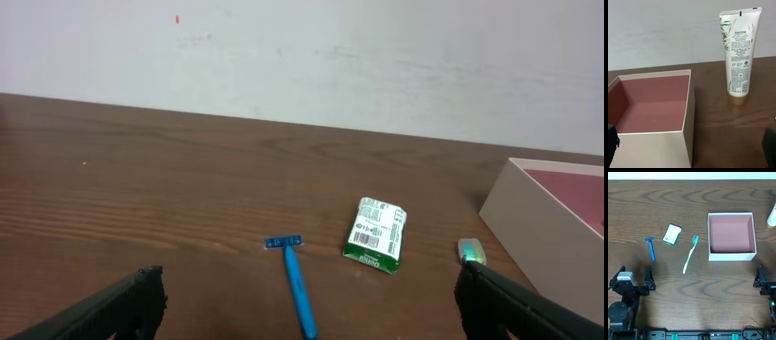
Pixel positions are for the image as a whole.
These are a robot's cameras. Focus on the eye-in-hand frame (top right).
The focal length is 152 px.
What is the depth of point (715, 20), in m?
0.54
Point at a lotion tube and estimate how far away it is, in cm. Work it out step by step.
Pixel: (739, 51)
Endpoints: (740, 9), (749, 89)
Apparent span = sqrt((749 - 740)^2 + (89 - 9)^2) = 81 px
True span: about 17.2 cm
Distance = focal length * true span / apparent span = 152 * 17.2 / 81 = 32.3 cm
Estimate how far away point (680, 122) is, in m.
0.34
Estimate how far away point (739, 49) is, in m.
0.31
